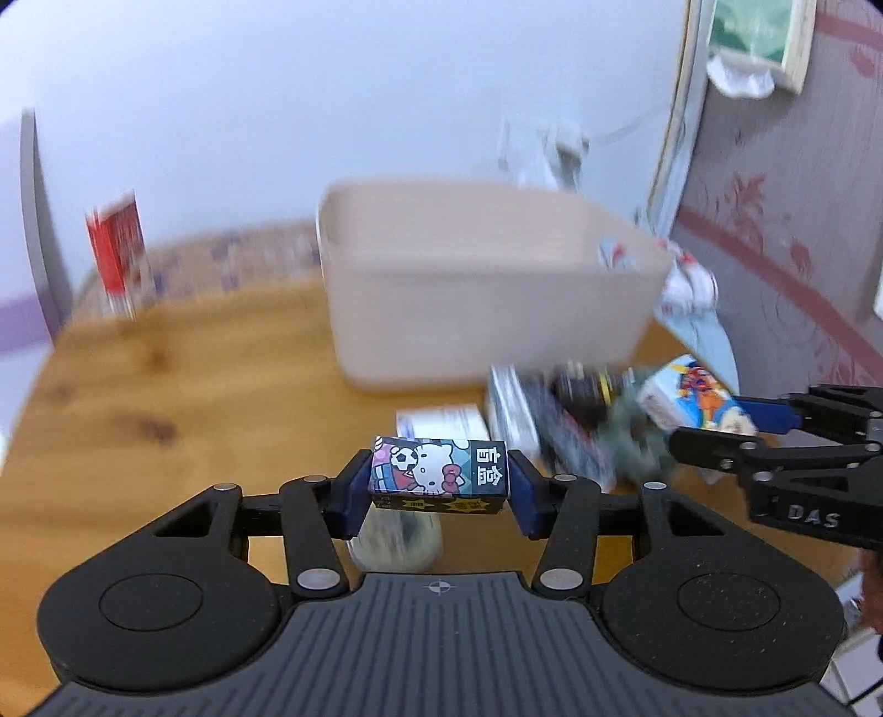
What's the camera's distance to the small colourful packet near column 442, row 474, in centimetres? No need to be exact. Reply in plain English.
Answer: From the viewpoint of this photo, the small colourful packet near column 442, row 474 is 13 centimetres away.
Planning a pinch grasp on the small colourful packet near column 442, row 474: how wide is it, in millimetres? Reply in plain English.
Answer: In reality, the small colourful packet near column 442, row 474 is 25 millimetres wide.
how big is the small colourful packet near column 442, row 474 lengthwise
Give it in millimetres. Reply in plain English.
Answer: The span of the small colourful packet near column 442, row 474 along its longest direction is 45 millimetres.
